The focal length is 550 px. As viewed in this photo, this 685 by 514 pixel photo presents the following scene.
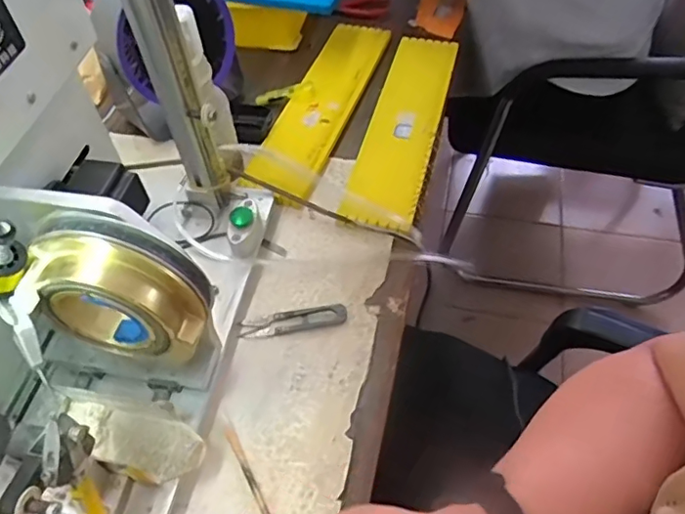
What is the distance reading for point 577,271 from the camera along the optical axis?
1445 millimetres

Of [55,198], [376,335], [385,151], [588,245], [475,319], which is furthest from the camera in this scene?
[588,245]

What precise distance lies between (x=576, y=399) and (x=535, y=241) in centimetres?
114.8

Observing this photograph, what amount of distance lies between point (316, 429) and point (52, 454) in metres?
0.208

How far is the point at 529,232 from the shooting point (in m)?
1.427

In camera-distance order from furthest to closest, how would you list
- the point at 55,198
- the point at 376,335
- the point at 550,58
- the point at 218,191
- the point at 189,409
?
the point at 550,58, the point at 218,191, the point at 376,335, the point at 189,409, the point at 55,198

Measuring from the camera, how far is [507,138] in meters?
1.011

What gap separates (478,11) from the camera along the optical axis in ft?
2.544

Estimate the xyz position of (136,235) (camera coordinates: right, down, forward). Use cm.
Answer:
(-12.7, -1.3, 33.9)

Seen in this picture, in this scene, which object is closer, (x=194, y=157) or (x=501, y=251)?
(x=194, y=157)

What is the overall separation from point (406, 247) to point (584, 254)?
40.24 inches

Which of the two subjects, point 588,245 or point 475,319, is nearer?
point 475,319

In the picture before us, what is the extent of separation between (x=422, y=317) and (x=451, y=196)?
0.387m

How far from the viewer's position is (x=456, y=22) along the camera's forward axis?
808 millimetres

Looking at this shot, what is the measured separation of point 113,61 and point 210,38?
11.6cm

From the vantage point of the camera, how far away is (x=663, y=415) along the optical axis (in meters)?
0.337

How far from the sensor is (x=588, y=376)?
0.378 metres

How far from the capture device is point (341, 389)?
48.5 cm

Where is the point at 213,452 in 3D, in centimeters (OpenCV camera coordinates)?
(-10.7, 16.3, 45.2)

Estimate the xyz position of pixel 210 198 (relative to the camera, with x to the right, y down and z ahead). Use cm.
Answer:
(-13.5, -5.9, 56.1)

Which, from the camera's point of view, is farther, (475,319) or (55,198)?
(475,319)

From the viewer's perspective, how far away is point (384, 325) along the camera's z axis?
20.67 inches

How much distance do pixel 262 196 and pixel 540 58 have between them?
521 mm
